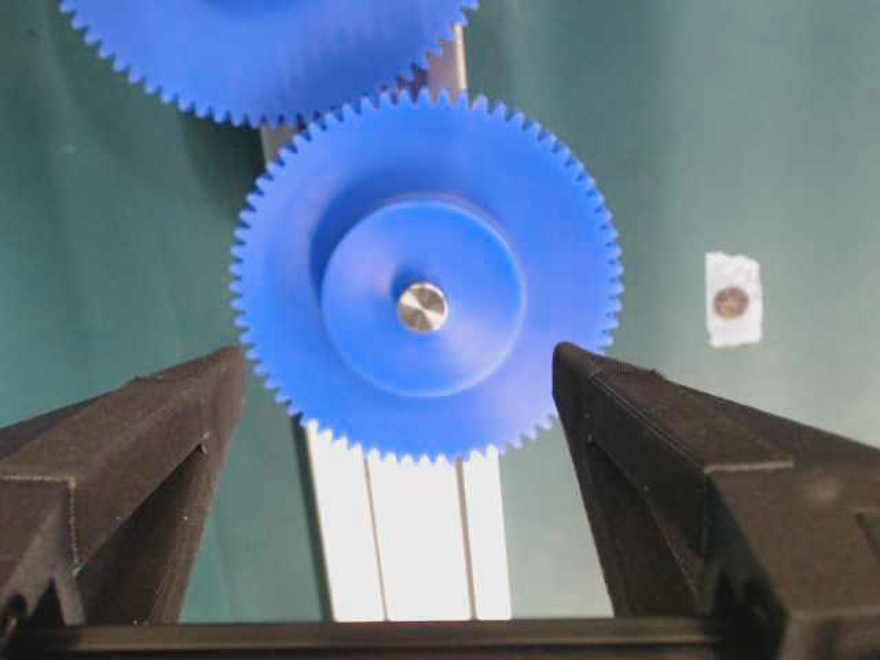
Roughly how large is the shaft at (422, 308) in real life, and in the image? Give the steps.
Actual size ≈ 1.0 cm
Edge pixels: (422, 281), (422, 333)
Apparent size = 333 - 281 = 52 px
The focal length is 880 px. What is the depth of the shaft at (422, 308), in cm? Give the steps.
Depth = focal length × actual size / apparent size = 880 × 1.0 / 52 = 16.9 cm
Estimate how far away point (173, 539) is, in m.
0.135
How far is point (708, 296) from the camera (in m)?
0.300
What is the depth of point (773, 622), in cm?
8.4
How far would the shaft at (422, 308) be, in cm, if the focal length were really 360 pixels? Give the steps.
Depth = focal length × actual size / apparent size = 360 × 1.0 / 52 = 6.9 cm
